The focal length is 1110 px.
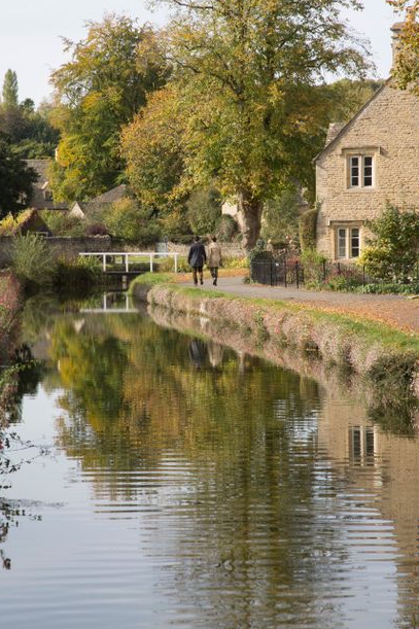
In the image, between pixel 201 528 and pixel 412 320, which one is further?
pixel 412 320

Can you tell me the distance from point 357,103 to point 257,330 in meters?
23.1

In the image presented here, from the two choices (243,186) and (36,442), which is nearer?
(36,442)

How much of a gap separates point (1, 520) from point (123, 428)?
5305 mm

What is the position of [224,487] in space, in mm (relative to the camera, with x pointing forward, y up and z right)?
(12430, -1932, 172)

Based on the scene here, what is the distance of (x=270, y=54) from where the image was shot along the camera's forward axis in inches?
1703

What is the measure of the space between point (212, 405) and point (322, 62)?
94.8ft

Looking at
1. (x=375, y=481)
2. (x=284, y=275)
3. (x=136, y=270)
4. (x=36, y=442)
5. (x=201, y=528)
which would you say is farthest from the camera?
(x=136, y=270)

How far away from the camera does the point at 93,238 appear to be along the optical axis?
6054cm

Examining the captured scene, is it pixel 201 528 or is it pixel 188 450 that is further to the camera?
pixel 188 450

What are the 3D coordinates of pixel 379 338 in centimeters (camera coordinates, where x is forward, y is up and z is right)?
(2048, -44, 313)

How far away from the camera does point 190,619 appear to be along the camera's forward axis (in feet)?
27.4

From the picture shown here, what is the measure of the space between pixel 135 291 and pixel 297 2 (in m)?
13.2

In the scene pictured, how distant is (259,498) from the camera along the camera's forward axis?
11.9 m

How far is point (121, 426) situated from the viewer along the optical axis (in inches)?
650

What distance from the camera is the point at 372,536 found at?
1039 cm

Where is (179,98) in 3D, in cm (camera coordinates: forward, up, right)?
(4465, 871, -120)

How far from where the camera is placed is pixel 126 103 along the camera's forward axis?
7606cm

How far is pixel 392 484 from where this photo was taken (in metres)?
12.6

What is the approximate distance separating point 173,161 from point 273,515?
5195 cm

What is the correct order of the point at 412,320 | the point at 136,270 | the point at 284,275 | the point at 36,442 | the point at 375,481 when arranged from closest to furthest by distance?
the point at 375,481
the point at 36,442
the point at 412,320
the point at 284,275
the point at 136,270

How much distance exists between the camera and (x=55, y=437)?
15818mm

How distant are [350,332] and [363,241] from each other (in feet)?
64.1
